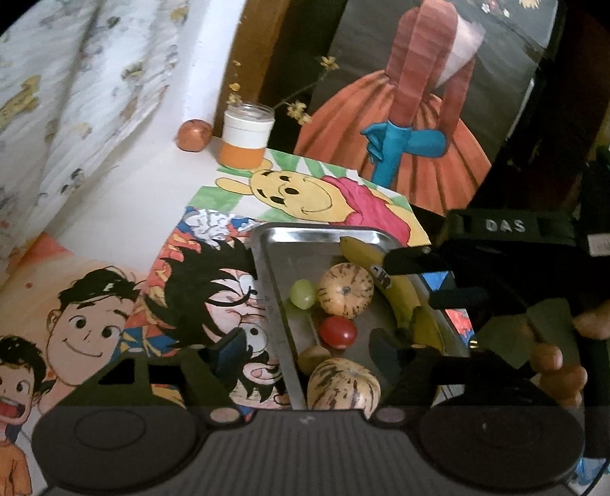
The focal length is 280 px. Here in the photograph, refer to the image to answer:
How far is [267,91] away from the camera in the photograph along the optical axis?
0.522 m

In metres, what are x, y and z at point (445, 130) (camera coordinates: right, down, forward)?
(0.399, -0.387, 0.680)

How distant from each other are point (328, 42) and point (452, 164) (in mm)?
505

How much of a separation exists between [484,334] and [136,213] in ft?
3.197

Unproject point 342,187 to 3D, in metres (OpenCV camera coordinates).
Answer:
(0.066, -0.141, 0.507)

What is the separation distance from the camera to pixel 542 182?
62.9 centimetres

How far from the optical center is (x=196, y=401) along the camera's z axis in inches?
2.58

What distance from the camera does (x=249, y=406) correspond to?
0.596 ft

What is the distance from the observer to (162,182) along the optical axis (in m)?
0.361

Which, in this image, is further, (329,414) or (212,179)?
(212,179)

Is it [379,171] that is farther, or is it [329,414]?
[379,171]

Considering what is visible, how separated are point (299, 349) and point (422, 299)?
170mm

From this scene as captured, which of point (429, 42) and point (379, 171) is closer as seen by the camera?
point (429, 42)

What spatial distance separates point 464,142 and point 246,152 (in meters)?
0.656

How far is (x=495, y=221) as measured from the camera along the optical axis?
119 millimetres

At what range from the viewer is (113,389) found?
0.060 meters

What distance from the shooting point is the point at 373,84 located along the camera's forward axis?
0.615 meters

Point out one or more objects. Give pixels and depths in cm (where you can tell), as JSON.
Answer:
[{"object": "green grape", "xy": [302, 293], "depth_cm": 26.2}, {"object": "orange-and-white jar", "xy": [246, 136], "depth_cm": 41.0}, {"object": "steel tray", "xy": [267, 267], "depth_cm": 28.2}, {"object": "banana", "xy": [397, 290], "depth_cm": 29.1}, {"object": "table", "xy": [156, 184], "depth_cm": 35.0}, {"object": "patterned cloth", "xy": [76, 95]}]
